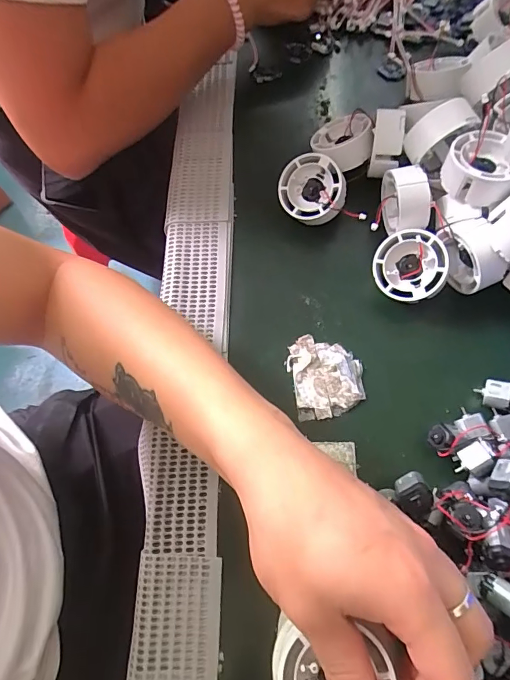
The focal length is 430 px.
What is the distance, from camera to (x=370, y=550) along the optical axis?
180 millimetres

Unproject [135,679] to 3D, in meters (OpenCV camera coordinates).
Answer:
(-0.077, 0.218, 0.275)

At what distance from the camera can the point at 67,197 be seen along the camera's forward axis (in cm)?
57.3

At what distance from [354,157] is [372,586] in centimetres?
32.7

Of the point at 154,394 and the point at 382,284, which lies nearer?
the point at 154,394

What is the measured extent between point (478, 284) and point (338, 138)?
7.15 inches

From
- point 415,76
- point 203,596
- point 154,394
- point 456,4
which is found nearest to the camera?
point 154,394

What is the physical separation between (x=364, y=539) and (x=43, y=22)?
15.04 inches

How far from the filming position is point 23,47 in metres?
0.305

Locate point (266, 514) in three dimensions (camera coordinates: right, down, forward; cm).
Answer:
(0.5, 8.0, 19.7)

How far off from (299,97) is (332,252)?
0.188 m

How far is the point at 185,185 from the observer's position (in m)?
0.412

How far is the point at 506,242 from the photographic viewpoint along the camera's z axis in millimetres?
294

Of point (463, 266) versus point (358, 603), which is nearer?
point (358, 603)

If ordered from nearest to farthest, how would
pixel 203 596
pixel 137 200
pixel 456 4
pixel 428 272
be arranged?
pixel 203 596, pixel 428 272, pixel 456 4, pixel 137 200

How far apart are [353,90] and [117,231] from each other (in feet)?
1.247

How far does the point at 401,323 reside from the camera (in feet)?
1.167

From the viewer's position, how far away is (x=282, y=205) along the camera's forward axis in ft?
1.221

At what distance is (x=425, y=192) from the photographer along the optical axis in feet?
1.064

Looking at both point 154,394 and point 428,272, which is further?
point 428,272

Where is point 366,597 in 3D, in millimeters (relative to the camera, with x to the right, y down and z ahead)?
(46, 106, 177)

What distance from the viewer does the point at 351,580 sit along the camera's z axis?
0.178 meters

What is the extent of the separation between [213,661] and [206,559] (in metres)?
0.060
